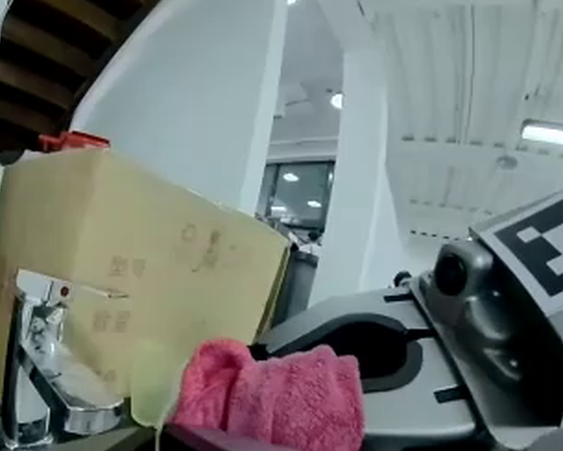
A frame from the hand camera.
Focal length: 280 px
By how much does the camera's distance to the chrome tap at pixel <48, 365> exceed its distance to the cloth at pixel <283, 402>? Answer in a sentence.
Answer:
Behind the cloth at pixel <283, 402>, at a greater camera distance, sits the chrome tap at pixel <48, 365>, by 3.7 centimeters.
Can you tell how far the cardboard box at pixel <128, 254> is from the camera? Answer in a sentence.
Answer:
The camera is separated from the cardboard box at pixel <128, 254> by 30.5 centimeters.
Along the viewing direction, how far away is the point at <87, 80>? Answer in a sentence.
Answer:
The point at <87, 80> is at a depth of 134.7 centimeters.
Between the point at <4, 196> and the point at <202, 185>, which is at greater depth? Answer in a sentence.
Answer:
Between the point at <4, 196> and the point at <202, 185>, the one lying at greater depth is the point at <202, 185>.
